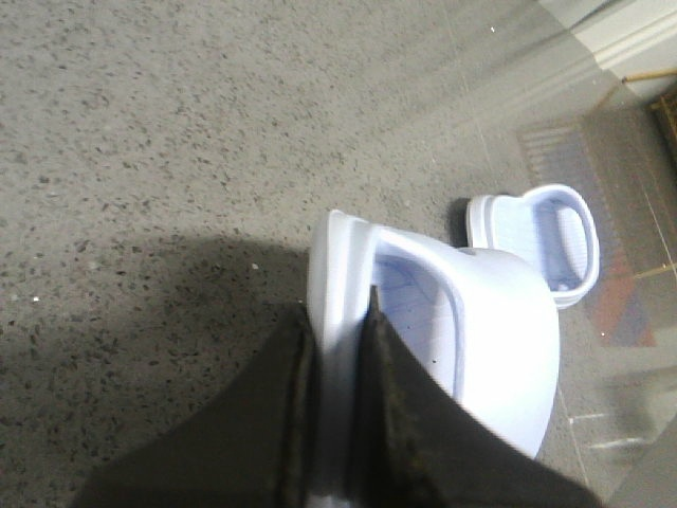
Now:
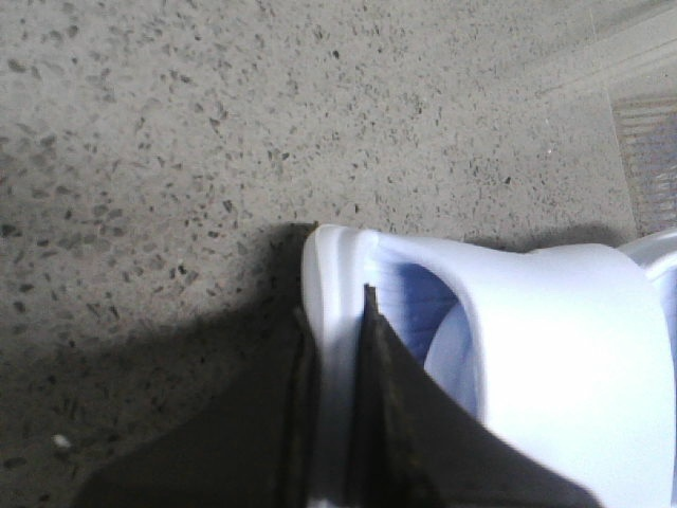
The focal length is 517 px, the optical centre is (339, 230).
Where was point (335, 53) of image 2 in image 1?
[285, 133]
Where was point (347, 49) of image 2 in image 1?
[292, 129]
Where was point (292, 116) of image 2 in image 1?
[265, 175]
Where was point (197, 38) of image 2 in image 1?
[208, 137]
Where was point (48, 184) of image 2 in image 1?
[149, 225]
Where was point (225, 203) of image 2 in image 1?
[235, 229]
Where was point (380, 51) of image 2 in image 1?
[313, 128]
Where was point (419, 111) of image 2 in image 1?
[342, 163]
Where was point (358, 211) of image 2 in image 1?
[310, 229]
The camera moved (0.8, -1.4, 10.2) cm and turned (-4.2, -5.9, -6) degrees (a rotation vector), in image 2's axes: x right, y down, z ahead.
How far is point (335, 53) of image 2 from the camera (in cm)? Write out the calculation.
Same point in image 1: (285, 133)
Lens distortion: small
With the camera's turn undone = (285, 133) rotated by (4.2, 5.9, 6) degrees = (350, 91)
Disparity in y = 91 - 53 = 38 px
Pixels from centre = 91 - 230 = -139 px
Depth = (focal length · move down - pixels from centre · move ahead) / disparity = (517 · (-1.4) - (-139) · 10.2) / 38 = (-723.8 - (-1417.8)) / 38 = 694 / 38 = 18.3 cm
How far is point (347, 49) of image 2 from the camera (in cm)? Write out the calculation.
Same point in image 1: (292, 129)
Lens distortion: small
With the camera's turn undone = (292, 129) rotated by (4.2, 5.9, 6) degrees = (358, 88)
Disparity in y = 88 - 49 = 39 px
Pixels from centre = 88 - 230 = -142 px
Depth = (focal length · move down - pixels from centre · move ahead) / disparity = (517 · (-1.4) - (-142) · 10.2) / 39 = (-723.8 - (-1448.4)) / 39 = 724.6 / 39 = 18.6 cm
